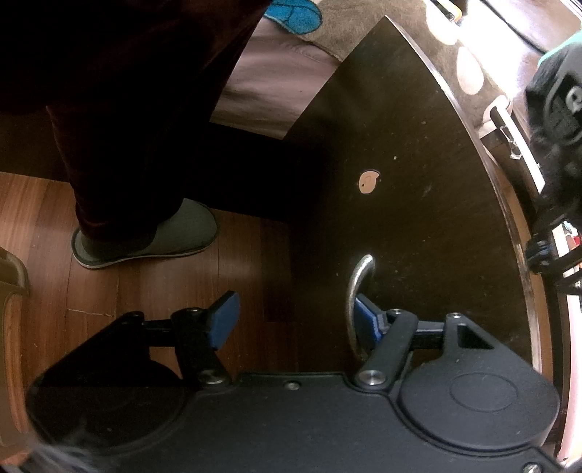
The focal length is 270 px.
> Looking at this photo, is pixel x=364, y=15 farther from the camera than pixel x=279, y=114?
no
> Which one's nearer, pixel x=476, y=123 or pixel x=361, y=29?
pixel x=361, y=29
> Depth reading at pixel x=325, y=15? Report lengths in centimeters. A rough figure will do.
23 centimetres
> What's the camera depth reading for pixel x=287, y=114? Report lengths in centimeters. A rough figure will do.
35 centimetres
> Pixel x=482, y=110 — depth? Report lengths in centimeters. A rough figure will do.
36 centimetres
